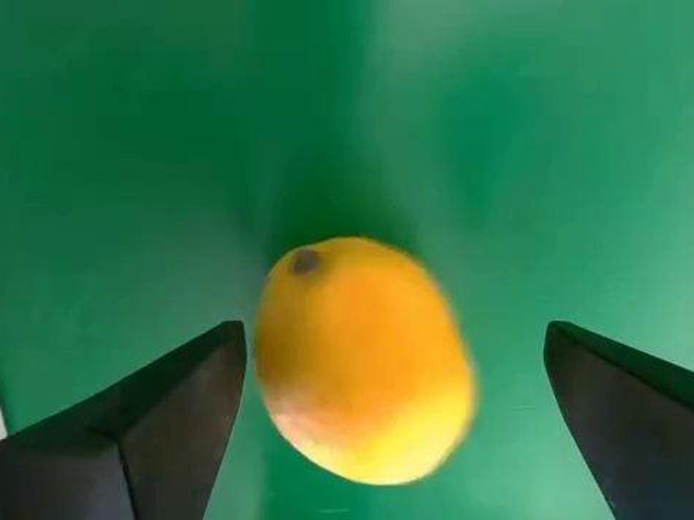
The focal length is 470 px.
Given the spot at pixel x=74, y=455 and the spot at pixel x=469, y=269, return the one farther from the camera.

The spot at pixel x=469, y=269

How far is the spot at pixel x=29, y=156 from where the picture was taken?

Around 10.5 cm

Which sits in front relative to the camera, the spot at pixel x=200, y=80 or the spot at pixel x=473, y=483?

The spot at pixel x=200, y=80

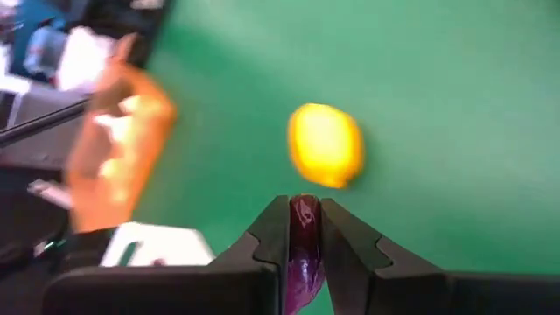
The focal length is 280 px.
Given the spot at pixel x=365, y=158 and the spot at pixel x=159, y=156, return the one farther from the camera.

The spot at pixel x=159, y=156

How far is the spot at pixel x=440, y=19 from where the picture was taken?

Around 21.2 cm

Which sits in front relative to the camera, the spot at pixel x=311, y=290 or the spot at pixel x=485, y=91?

The spot at pixel x=311, y=290

